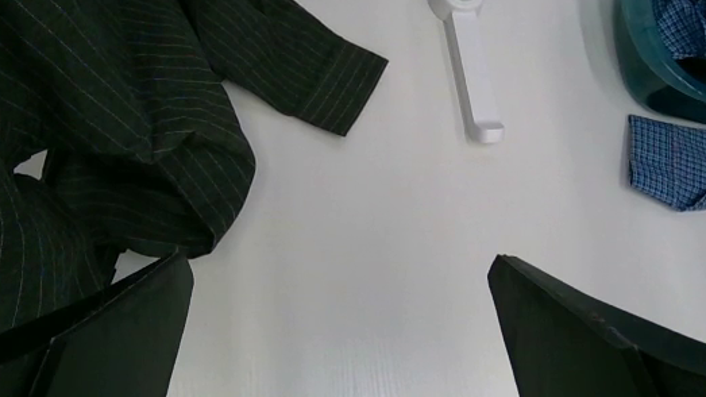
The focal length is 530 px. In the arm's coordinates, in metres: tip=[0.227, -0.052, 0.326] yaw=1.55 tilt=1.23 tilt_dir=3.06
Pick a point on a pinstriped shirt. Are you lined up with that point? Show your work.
Pinstriped shirt: at (74, 38)
Going straight down, the gripper lands at: (277, 356)
Error right in the image: about -0.125 m
Error up in the image: about 0.136 m
Image right, in the arm's axes = (cos(yaw), sin(yaw)) = (cos(1.55), sin(1.55)) = (0.021, 1.000)
Image up, in the arm's axes = (-sin(yaw), cos(yaw)) = (-1.000, 0.021)
Move = error right * image right + error up * image up = -0.125 * (0.021, 1.000) + 0.136 * (-1.000, 0.021) = (-0.139, -0.122) m
Goal = tip + move = (0.227, -0.052) + (-0.139, -0.122) = (0.088, -0.174) m
Length of the move = sqrt((-0.139)^2 + (-0.122)^2) = 0.185 m
Lined up (within 0.02 m)? 0.185 >= 0.02, so no
